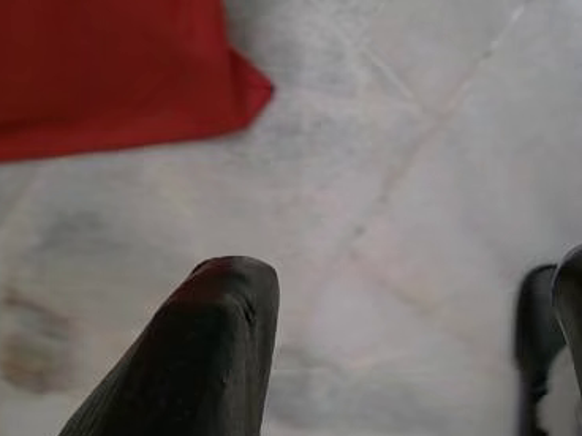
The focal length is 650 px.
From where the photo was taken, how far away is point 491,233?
61.2 cm

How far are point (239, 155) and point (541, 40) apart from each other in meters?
0.321

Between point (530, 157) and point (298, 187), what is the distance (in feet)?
0.762

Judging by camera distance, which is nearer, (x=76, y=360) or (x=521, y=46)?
(x=521, y=46)

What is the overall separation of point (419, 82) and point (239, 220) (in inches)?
8.92

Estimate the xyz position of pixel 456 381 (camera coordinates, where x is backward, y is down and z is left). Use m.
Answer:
(-0.616, 0.164, -0.164)

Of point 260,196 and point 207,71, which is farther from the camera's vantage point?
point 260,196

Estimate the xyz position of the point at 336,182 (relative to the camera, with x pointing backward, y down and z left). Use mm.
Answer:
(-641, -35, -46)

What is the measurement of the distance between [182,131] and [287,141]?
0.101m

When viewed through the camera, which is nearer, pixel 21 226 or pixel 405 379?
pixel 405 379

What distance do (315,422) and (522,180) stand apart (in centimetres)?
31.9

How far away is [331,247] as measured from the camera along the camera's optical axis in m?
0.640

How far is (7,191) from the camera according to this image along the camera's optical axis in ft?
2.316

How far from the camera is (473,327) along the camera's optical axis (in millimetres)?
614

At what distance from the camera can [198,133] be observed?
2.096 feet

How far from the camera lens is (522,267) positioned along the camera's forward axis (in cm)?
60.6

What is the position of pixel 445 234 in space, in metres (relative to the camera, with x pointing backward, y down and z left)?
(-0.620, 0.017, -0.152)

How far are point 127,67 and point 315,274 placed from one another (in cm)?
25.6

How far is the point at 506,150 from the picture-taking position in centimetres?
61.1

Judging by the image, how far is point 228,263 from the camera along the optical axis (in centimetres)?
9.3

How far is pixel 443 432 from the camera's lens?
24.34 inches
